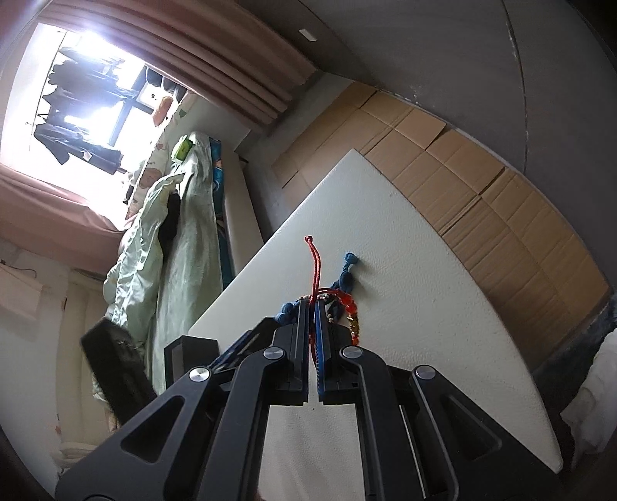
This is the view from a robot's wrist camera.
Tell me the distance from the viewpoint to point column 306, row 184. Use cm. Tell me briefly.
Point column 306, row 184 sits about 104.3 centimeters away.
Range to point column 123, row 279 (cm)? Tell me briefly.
Depth: 100.2 centimeters.
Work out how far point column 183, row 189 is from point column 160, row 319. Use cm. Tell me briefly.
50.2 centimeters
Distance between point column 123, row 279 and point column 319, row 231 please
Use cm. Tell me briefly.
Just about 130.0 centimeters.
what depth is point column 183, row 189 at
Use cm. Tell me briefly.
It's roughly 81.9 centimeters from the lens.
